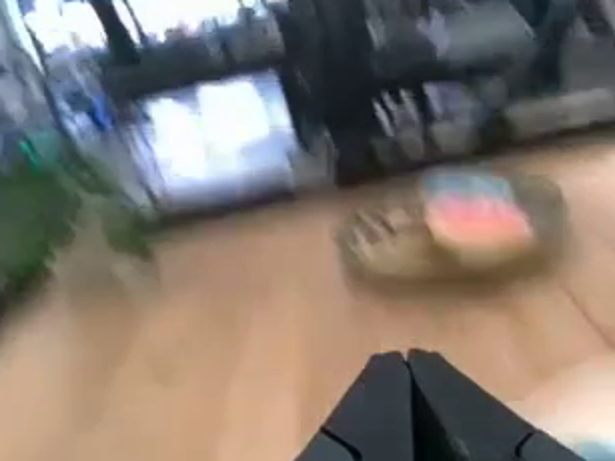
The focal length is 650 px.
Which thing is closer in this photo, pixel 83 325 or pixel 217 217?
pixel 83 325

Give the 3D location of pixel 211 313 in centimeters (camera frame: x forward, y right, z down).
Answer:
(53.2, -7.8, 6.8)

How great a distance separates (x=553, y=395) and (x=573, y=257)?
0.552 ft

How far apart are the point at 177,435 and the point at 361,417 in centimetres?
34.2

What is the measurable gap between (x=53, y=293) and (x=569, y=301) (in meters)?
0.485

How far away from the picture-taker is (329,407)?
0.381 metres

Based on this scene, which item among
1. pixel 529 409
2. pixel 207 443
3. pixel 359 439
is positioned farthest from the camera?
pixel 207 443

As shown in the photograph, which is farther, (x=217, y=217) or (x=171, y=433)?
(x=217, y=217)

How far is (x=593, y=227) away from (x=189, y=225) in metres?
0.430

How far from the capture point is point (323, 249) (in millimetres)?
599

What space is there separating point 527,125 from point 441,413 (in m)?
0.708

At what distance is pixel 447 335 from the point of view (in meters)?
0.421

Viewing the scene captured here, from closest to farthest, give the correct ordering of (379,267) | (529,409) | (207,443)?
(529,409) → (207,443) → (379,267)

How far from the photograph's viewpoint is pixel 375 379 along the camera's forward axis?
91 mm

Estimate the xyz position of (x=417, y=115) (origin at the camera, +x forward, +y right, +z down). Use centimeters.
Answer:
(76.9, 13.1, -13.6)

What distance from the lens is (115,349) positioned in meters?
0.516

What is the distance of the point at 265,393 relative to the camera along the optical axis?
41.0 centimetres

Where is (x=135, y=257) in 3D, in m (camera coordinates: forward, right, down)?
(0.607, -0.158, 0.025)

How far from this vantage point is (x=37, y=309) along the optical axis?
0.626 meters

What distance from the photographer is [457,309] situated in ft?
1.467

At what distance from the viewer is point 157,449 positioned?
384 millimetres

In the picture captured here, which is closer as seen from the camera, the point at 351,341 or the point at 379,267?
the point at 351,341

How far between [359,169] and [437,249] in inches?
10.73
